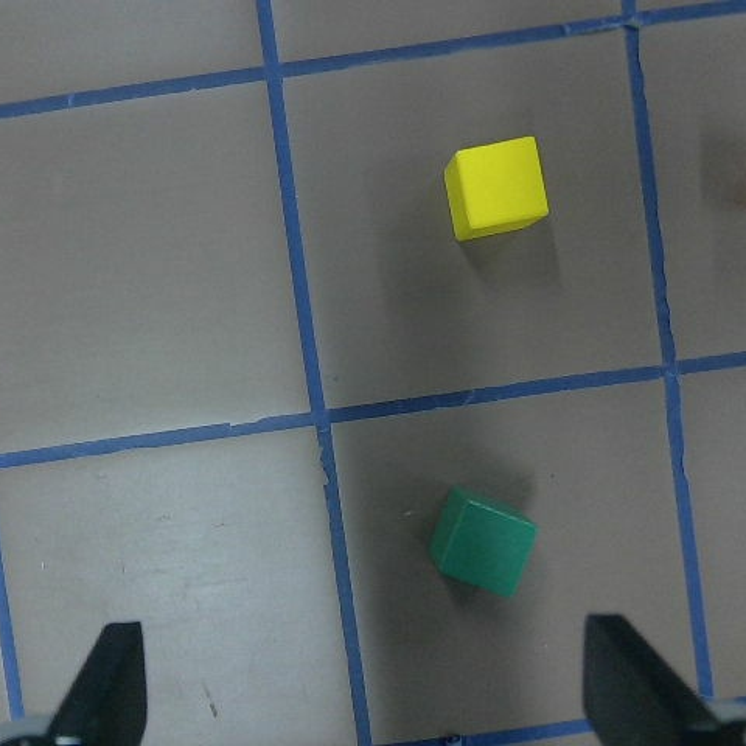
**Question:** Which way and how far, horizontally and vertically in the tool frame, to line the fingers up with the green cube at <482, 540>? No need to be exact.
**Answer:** 0.10 m to the right, 0.08 m down.

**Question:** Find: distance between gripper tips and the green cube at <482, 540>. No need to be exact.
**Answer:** Approx. 0.30 m.

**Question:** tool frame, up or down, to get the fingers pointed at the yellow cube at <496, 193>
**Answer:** Up.

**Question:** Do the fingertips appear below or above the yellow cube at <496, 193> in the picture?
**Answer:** Below.

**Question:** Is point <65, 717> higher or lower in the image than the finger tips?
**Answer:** Lower.

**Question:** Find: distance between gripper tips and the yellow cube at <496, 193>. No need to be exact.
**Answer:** Approx. 0.34 m.

